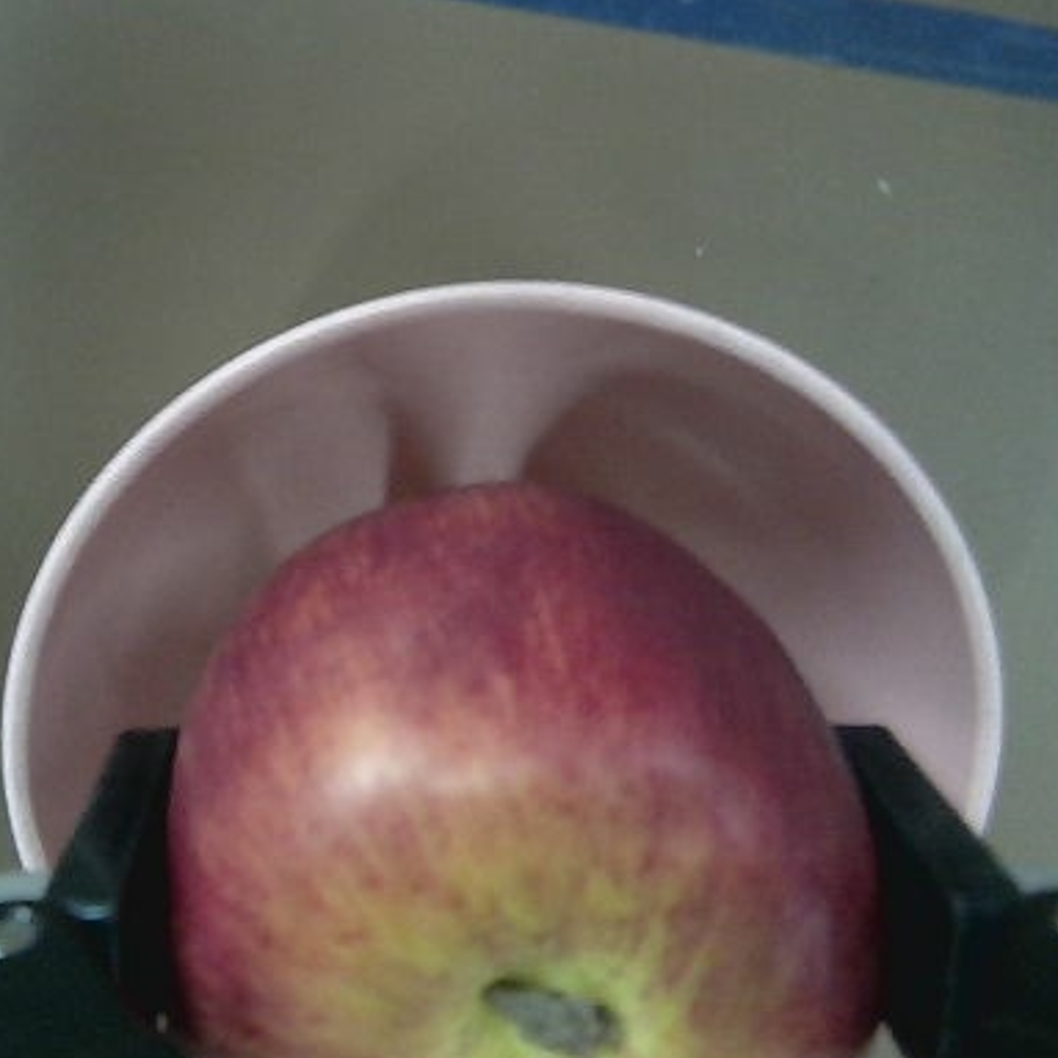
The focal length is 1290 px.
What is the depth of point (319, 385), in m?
0.182
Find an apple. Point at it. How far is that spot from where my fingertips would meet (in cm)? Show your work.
Where the fingertips would meet: pixel (499, 789), depth ≈ 15.9 cm
Apple: pixel (523, 860), depth ≈ 10.8 cm
Ahead = object depth − fingertip depth = 10.8 − 15.9 = -5.1 cm
Right of the fingertips ≈ -0.2 cm
Down from the fingertips ≈ -0.6 cm
Distance = √(ahead² + right² + down²) = √((-5.1)² + (-0.2)² + (-0.6)²) = 5.1 cm
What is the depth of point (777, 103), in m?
0.185
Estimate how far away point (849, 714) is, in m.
0.180
